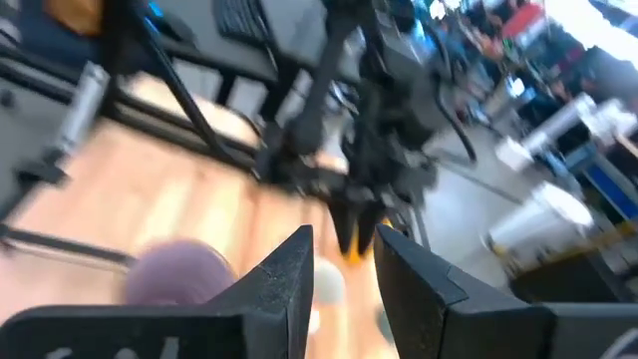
How far from the camera would you say the purple mug near 179,274 is (meters)? Answer in JSON.
Answer: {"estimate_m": 0.26}
Okay, how far behind the spot at 542,211 does the spot at 488,33 sit (meters)? Answer in JSON.
Answer: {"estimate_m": 2.10}
Which object has the greater depth, the spot at 417,62 or the spot at 199,57? Answer in JSON.
Answer: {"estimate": "spot at 199,57"}
please estimate depth for the spot at 79,272
Answer in meters. Answer in JSON.
Answer: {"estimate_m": 0.43}
